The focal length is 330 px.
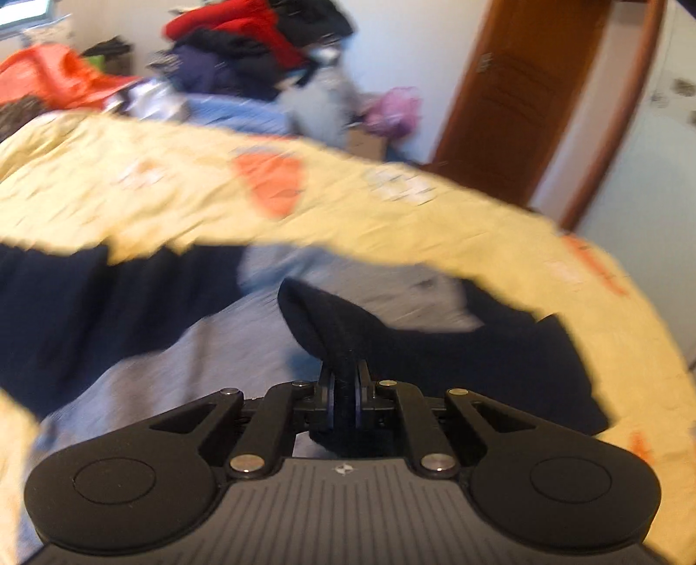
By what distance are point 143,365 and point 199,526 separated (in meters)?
0.155

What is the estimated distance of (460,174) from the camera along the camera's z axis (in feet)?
6.815

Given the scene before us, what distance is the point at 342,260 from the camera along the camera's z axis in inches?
11.34

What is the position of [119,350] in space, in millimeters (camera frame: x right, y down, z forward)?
(-133, 37, 159)

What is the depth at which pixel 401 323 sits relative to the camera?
0.254 meters

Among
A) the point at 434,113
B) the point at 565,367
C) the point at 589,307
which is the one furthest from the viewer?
the point at 434,113

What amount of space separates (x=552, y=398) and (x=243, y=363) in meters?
0.240

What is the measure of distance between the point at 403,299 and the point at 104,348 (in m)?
0.230

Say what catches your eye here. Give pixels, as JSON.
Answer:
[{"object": "dark sleeve", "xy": [331, 322]}]

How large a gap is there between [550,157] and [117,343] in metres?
2.629

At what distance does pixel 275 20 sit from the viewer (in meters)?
1.075

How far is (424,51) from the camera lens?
5.176 ft

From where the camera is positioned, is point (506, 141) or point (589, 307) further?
point (506, 141)

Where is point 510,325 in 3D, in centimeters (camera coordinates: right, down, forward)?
(15.9, 3.4, 27.8)

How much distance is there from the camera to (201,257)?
23.8 cm

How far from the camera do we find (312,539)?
0.130 ft

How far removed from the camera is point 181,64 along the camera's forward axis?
98.6 centimetres

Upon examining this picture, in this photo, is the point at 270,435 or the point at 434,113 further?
the point at 434,113
